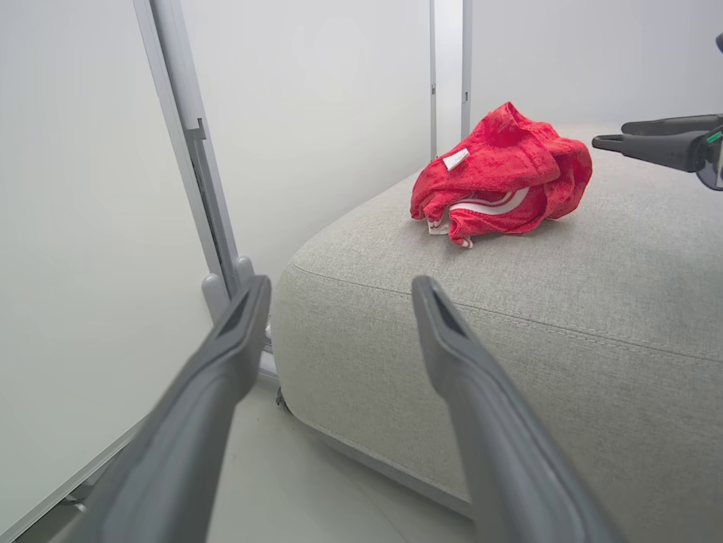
Which has the lower depth value, the surface at x=694, y=347 or the surface at x=211, y=365?
=> The surface at x=211, y=365.
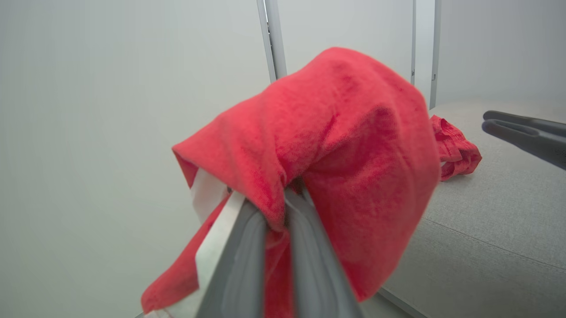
Which has the lower depth value, the surface at x=441, y=68 or the surface at x=49, y=249?
=> The surface at x=49, y=249.
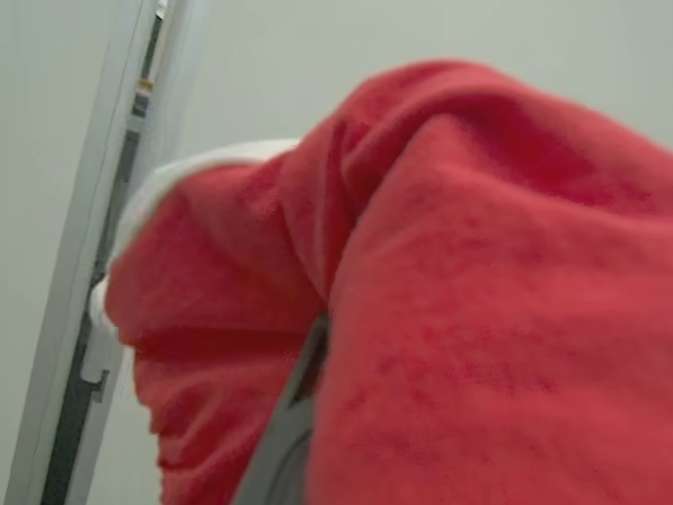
Which has the lower depth value, the surface at x=140, y=445 or the surface at x=5, y=77?
=> The surface at x=5, y=77.
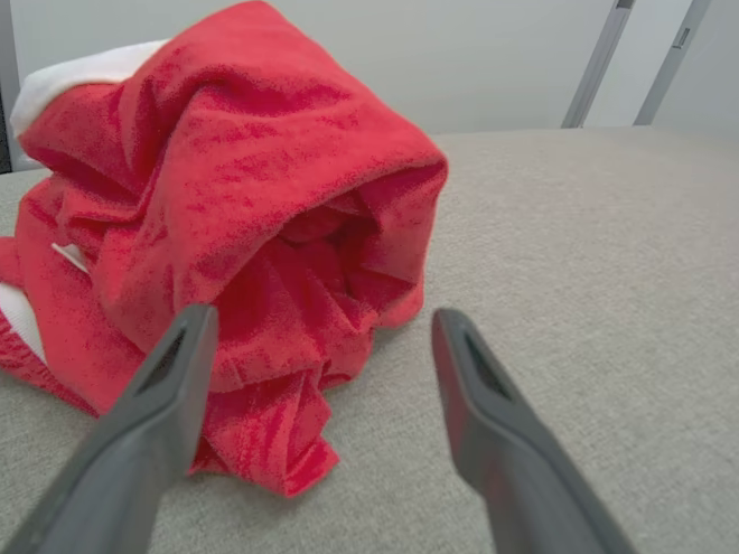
Which has the lower depth value, the surface at x=46, y=50 or the surface at x=376, y=138?
=> The surface at x=376, y=138.
